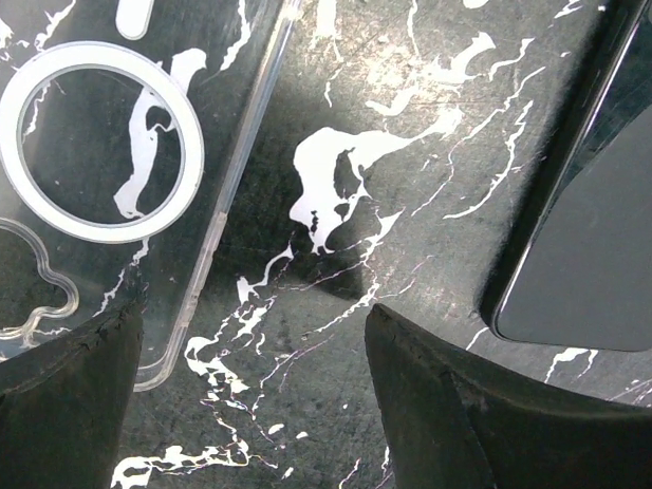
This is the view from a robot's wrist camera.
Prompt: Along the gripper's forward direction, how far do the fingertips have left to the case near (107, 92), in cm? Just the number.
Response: 2.9

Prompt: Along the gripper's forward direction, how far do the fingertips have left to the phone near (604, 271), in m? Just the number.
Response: 0.010

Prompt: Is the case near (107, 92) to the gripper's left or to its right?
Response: left

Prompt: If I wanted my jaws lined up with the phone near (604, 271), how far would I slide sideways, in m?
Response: 0.116 right

